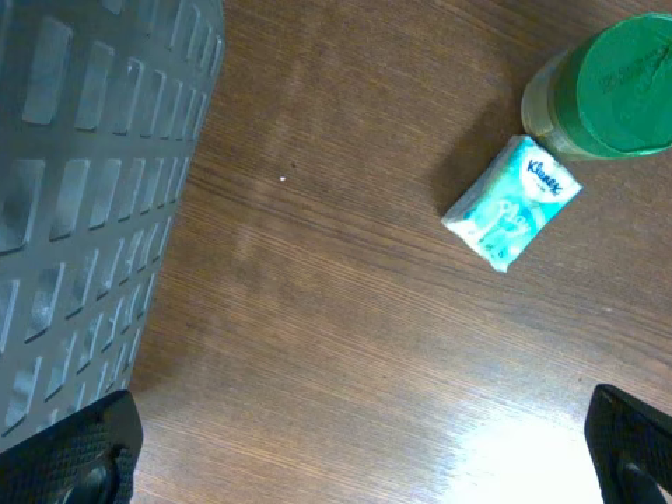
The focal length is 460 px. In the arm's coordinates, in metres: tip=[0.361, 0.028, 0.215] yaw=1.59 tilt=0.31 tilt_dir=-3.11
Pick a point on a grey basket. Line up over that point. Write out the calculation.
Grey basket: pixel (45, 184)
Going straight down, the gripper lands at: (367, 253)
Error right in the picture ~ -0.091 m
Error up in the picture ~ 0.047 m
Picture right, in the arm's axes = (cos(yaw), sin(yaw)) = (cos(1.59), sin(1.59)) = (-0.019, 1.000)
Picture up, in the arm's axes = (-sin(yaw), cos(yaw)) = (-1.000, -0.019)
Move = error right * picture right + error up * picture up = -0.091 * (-0.019, 1.000) + 0.047 * (-1.000, -0.019) = (-0.045, -0.092) m
New position = tip + move = (0.361, 0.028) + (-0.045, -0.092) = (0.316, -0.064) m
Length of the move = sqrt((-0.045)**2 + (-0.092)**2) = 0.102 m
Lined up before the move (within 0.02 m)? 0.102 >= 0.02, so no
